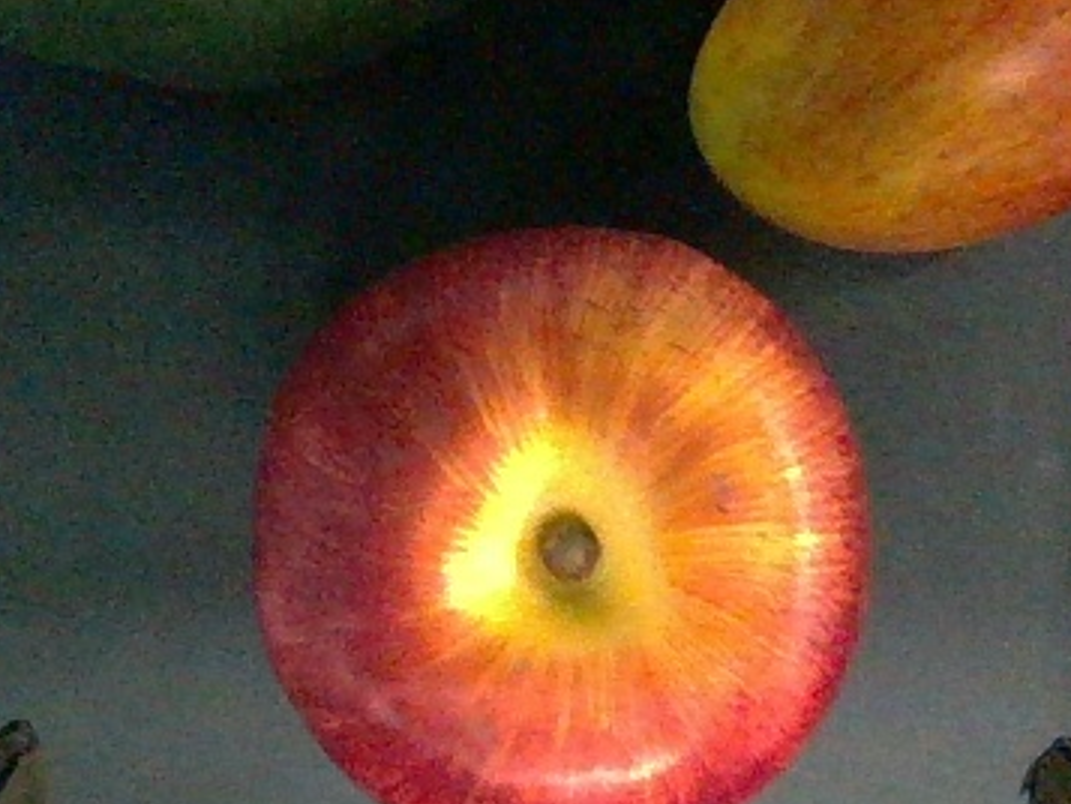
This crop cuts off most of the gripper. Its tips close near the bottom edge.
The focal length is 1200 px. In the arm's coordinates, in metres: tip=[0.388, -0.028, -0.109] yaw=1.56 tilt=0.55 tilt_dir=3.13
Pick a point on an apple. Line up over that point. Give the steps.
Apple: pixel (562, 550)
Spot straight below the gripper: (509, 719)
Gap right in the picture: about 0.006 m
Gap up in the picture: about 0.019 m
Picture right, in the arm's axes = (cos(yaw), sin(yaw)) = (cos(1.56), sin(1.56)) = (0.011, 1.000)
Picture up, in the arm's axes = (-sin(yaw), cos(yaw)) = (-1.000, 0.011)
Move = gap right * picture right + gap up * picture up = 0.006 * (0.011, 1.000) + 0.019 * (-1.000, 0.011) = (-0.019, 0.006) m
New position = tip + move = (0.388, -0.028) + (-0.019, 0.006) = (0.369, -0.022) m
Distance to move = sqrt((-0.019)^2 + 0.006^2) = 0.01992 m
Already lined up (within 0.02 m)? 0.01992 < 0.02, so yes
